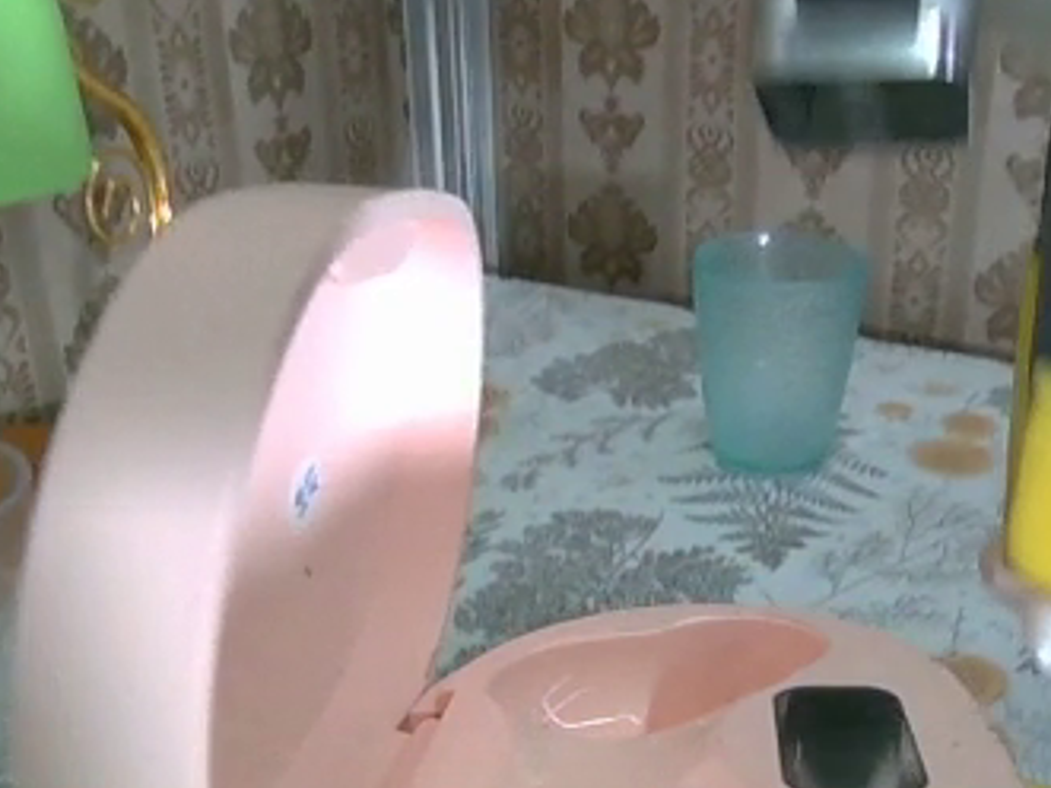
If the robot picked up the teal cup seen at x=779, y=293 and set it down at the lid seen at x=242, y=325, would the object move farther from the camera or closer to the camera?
closer

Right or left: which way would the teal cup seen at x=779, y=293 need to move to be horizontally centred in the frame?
left

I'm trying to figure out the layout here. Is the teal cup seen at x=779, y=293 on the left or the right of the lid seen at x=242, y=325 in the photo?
right

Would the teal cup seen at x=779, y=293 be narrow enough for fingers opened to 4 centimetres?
no

